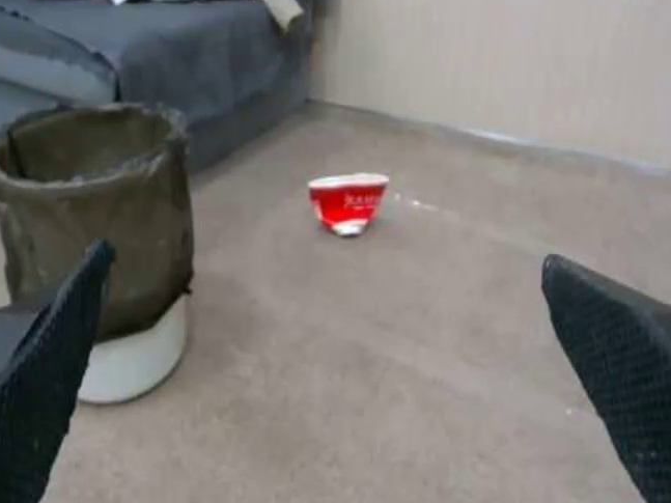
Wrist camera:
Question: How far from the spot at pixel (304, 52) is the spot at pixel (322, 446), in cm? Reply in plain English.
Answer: Estimated: 115.3 cm.

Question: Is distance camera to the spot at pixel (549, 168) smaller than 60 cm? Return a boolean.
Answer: false

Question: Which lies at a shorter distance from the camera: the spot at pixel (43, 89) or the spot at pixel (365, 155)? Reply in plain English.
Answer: The spot at pixel (43, 89) sits closer.

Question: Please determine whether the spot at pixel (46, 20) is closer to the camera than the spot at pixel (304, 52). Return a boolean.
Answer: true

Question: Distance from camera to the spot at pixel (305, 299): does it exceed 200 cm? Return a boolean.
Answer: false

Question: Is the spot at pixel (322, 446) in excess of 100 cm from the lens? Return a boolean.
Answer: false

